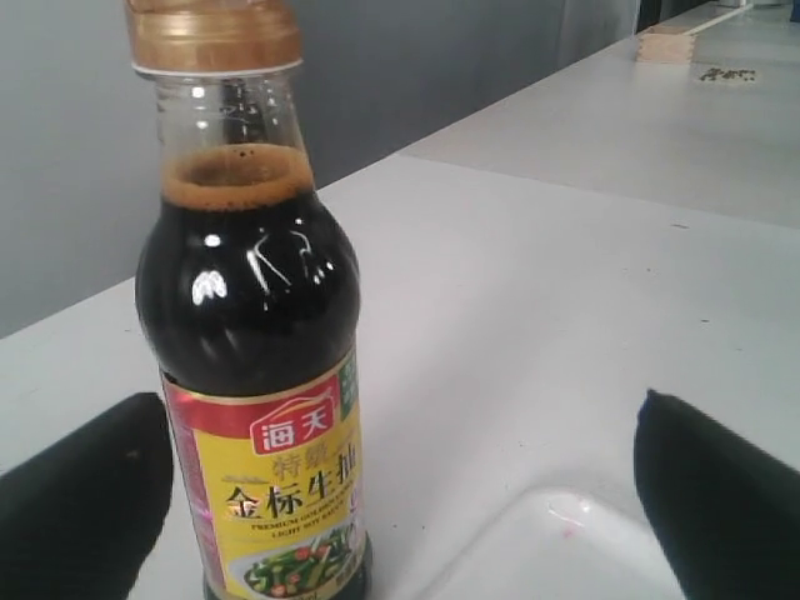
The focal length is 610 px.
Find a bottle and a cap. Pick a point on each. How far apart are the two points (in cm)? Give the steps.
Bottle: pixel (251, 375), depth ≈ 17.1 cm
Cap: pixel (211, 35), depth ≈ 13.7 cm
Difference in the image plane ≈ 8.1 cm
Depth difference = 17.1 - 13.7 = 3.4 cm
Straight-line distance = √(difference in the image plane² + depth difference²) = √(8.1² + 3.4²) = 8.8 cm
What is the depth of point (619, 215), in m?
0.600
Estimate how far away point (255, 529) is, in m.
0.195
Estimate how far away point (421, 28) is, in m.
1.292
